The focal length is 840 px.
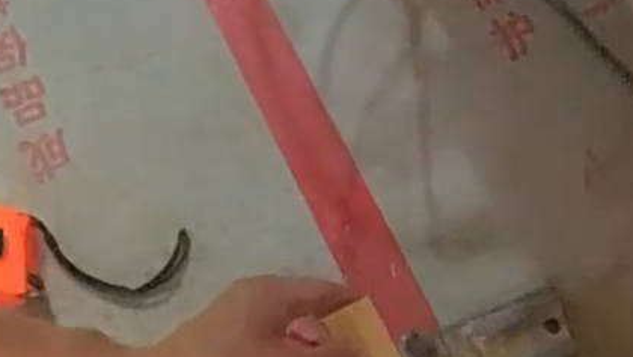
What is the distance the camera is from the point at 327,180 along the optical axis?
0.60m

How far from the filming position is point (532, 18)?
63.8 cm

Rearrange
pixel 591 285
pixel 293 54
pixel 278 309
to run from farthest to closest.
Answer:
pixel 293 54 → pixel 591 285 → pixel 278 309

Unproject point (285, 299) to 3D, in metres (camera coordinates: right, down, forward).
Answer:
(-0.016, 0.064, 0.448)

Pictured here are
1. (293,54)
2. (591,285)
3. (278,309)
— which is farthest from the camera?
(293,54)

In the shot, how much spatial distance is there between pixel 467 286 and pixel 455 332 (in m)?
0.07

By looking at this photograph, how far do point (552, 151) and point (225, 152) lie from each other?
0.770ft

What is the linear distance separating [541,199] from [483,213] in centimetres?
4.2

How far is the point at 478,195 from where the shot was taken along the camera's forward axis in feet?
1.92

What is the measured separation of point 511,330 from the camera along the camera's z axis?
0.52m

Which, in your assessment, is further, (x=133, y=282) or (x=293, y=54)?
(x=293, y=54)

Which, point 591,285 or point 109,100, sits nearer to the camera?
point 591,285

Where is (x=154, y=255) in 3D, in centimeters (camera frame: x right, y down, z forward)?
(-11.1, 5.3, 57.7)

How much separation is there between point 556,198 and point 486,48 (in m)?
0.13

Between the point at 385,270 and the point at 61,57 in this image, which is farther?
the point at 61,57

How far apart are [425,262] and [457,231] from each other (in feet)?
0.10

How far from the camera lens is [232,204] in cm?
59.5

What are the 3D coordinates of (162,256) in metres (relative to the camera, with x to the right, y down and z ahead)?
(-0.106, 0.054, 0.577)

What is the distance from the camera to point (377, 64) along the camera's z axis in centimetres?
62.3

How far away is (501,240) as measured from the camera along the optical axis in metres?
0.57

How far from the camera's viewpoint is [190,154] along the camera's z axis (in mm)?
614

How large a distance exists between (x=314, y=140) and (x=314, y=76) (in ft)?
0.16

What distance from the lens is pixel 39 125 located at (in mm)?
617
